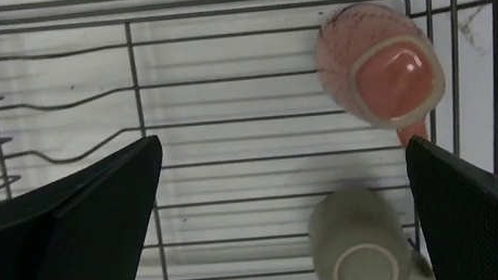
[request] Which way, left or right, should the olive mug @ (360, 258) be pushed, as seen from the camera, to bring it to the middle of the picture?
[reply] left
[request] With pixel columns counted from the left edge, is the centre column minus the pink mug @ (383, 73)'s column negative or positive?
[reply] negative
[request] If someone accidentally deleted half the image and the olive mug @ (360, 258) survived, which half went, right or left?
[reply] left
[request] If y coordinates were measured upward from the bottom edge of the photo, which of the olive mug @ (360, 258) or the pink mug @ (383, 73) would have the smaller y?
[reply] the olive mug
